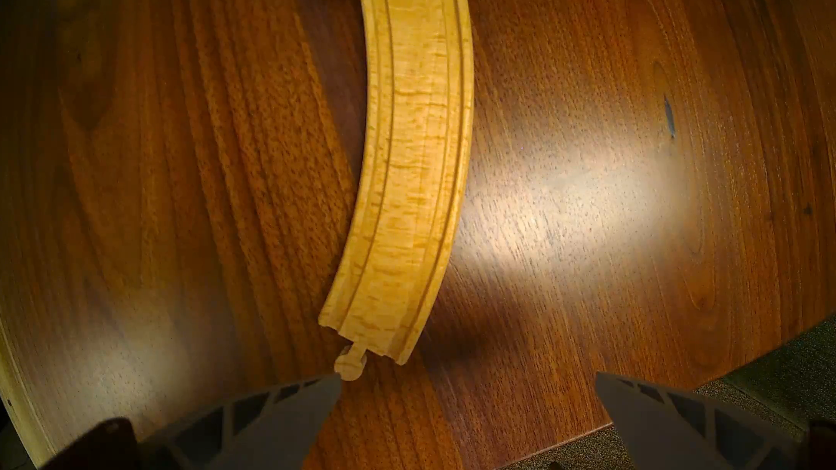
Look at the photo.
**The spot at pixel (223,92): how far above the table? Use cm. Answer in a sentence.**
Its height is 0.0 centimeters.

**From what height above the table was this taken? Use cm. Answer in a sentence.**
It's 15.9 centimeters up.

